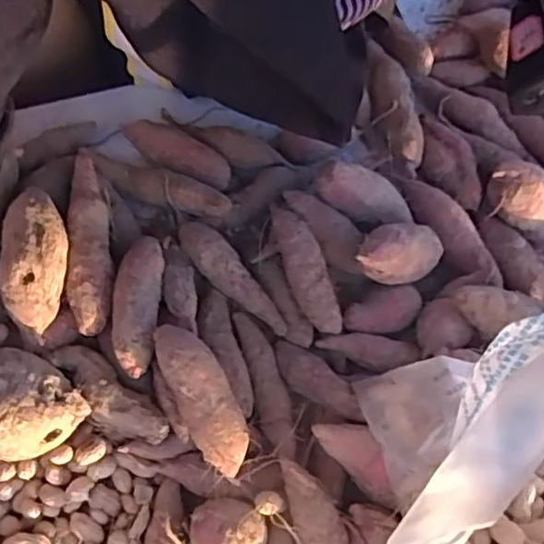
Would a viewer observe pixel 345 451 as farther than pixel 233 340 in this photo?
No

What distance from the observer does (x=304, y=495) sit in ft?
1.55

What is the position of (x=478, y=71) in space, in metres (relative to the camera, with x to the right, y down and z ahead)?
(0.207, -0.202, 0.676)

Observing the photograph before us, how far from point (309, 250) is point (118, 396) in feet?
0.65

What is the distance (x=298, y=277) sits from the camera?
20.93 inches

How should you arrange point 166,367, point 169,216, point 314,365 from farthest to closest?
1. point 169,216
2. point 314,365
3. point 166,367

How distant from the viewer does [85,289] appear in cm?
50.7

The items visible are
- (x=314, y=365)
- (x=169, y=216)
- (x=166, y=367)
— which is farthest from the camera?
(x=169, y=216)

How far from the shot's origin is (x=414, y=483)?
0.47 meters

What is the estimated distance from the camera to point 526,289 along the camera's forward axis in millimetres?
585

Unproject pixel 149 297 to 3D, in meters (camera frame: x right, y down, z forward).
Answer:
(-0.100, 0.021, 0.510)

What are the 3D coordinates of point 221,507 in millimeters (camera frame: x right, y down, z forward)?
(-38, 178, 468)

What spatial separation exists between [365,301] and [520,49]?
239 mm

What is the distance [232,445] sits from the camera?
0.47m

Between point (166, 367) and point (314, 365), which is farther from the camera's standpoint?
point (314, 365)

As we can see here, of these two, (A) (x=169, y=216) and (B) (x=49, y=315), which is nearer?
(B) (x=49, y=315)

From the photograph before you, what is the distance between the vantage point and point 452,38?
0.67 m

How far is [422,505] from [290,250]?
0.26m

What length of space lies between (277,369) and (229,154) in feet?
0.69

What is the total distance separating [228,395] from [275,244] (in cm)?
14.8

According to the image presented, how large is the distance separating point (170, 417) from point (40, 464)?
11.4cm

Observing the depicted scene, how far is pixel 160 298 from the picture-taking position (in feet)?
1.72

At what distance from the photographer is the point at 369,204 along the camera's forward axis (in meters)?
0.56
